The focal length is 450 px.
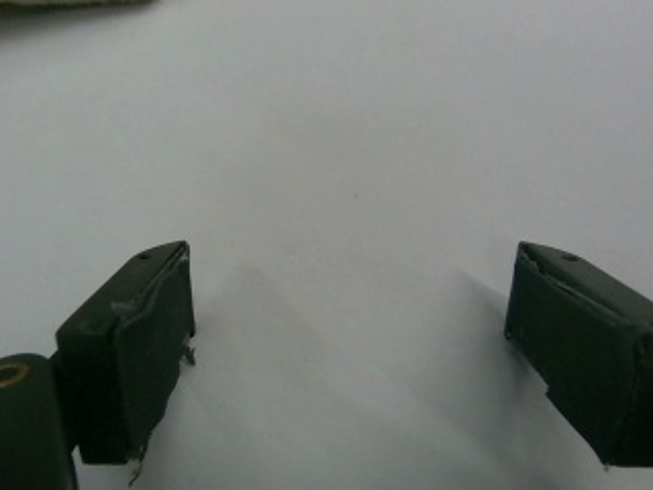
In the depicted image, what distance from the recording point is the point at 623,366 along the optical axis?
0.063 m

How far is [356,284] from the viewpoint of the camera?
0.364 ft

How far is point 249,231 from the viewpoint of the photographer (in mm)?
117

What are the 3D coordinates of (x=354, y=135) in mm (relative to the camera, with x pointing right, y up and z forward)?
(8, 33, 134)

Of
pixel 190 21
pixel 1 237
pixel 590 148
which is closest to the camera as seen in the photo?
pixel 1 237

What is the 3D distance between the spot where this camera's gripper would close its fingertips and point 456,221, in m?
0.033

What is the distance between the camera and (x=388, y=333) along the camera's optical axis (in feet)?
0.345

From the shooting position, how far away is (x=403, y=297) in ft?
0.360

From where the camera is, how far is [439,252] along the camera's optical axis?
0.116 m

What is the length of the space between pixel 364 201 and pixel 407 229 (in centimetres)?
1.4

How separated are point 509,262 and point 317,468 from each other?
0.069 meters

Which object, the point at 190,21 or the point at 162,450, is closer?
the point at 162,450

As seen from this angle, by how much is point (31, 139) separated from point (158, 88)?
0.133ft

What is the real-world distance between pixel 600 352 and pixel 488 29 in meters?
0.134

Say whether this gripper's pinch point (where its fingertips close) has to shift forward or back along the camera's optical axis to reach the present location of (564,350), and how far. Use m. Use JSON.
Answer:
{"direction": "back", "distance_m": 0.037}

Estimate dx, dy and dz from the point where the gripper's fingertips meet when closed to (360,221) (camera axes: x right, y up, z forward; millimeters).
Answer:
(3, 13, 7)

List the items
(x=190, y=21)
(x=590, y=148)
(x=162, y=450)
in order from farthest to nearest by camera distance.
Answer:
(x=190, y=21)
(x=590, y=148)
(x=162, y=450)

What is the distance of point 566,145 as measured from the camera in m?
0.135

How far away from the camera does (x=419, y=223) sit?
12.0cm

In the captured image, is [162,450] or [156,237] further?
[156,237]

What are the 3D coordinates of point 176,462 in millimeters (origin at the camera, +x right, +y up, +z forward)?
(-31, -45, 90)

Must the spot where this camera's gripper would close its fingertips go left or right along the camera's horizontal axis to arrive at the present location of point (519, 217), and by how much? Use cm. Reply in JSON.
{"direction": "right", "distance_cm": 4.7}

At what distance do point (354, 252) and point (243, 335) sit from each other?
0.035 meters

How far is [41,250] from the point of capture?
0.112 m

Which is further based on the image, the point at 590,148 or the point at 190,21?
the point at 190,21

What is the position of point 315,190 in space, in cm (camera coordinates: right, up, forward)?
(-0.3, 1.5, 12.4)

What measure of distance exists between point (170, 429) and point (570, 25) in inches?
7.30
